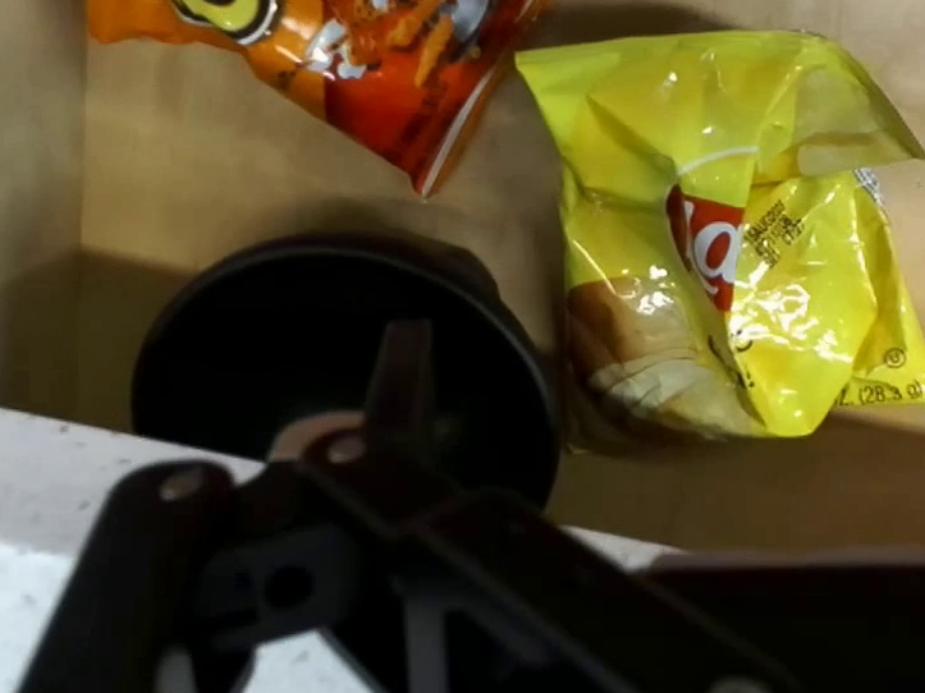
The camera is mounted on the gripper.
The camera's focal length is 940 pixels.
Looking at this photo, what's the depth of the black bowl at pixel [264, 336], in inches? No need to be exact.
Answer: ~10 in
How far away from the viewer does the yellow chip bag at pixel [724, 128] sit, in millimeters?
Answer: ~249 mm
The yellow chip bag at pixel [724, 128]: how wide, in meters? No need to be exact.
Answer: ~0.10 m
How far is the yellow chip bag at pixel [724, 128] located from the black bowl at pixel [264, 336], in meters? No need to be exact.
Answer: ~0.14 m
